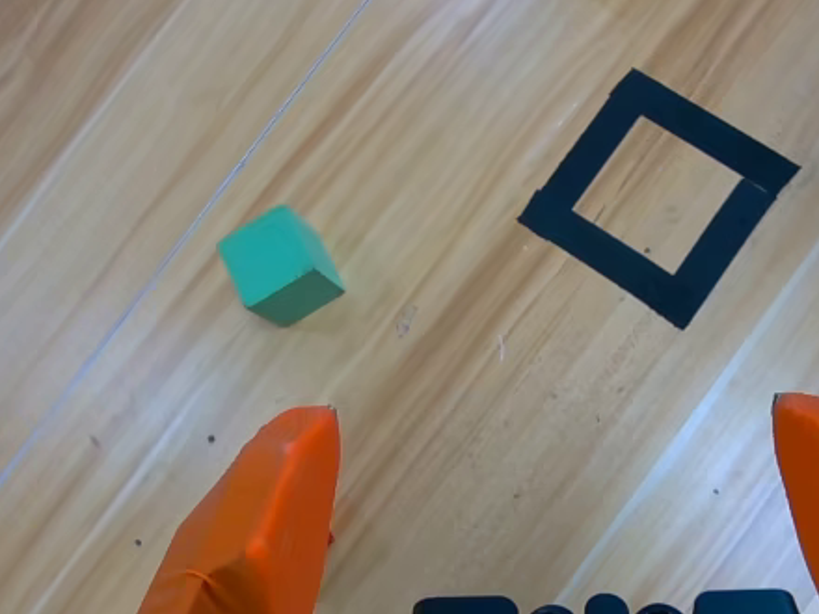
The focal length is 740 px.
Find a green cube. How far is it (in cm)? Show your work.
Location: (276, 257)
Edge pixels: (251, 221), (307, 314)
Size in the image = sqrt((307 - 251)^2 + (314 - 221)^2) = 109 px
Real size ≈ 5.3 cm
Depth = focal length * real size / size in the image = 740 * 5.3 / 109 = 36.0 cm
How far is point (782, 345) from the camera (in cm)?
34.9
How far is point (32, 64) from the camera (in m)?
0.45
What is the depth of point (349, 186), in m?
0.40
